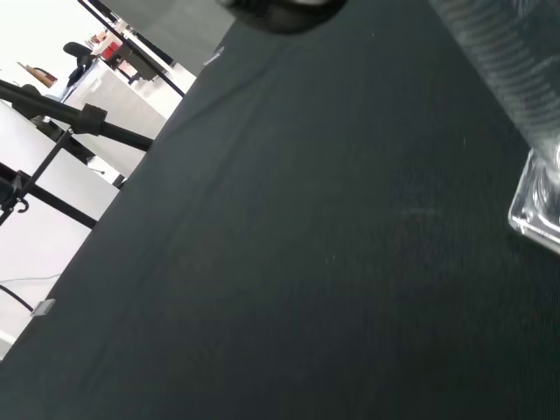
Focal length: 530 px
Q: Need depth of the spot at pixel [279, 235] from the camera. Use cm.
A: 30.4
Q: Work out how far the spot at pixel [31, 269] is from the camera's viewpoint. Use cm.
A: 182.1
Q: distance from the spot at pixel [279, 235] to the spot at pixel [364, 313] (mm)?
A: 100
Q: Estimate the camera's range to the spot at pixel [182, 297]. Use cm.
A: 34.5
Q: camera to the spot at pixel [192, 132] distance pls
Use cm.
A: 59.8
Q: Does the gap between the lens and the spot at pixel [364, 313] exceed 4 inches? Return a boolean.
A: true
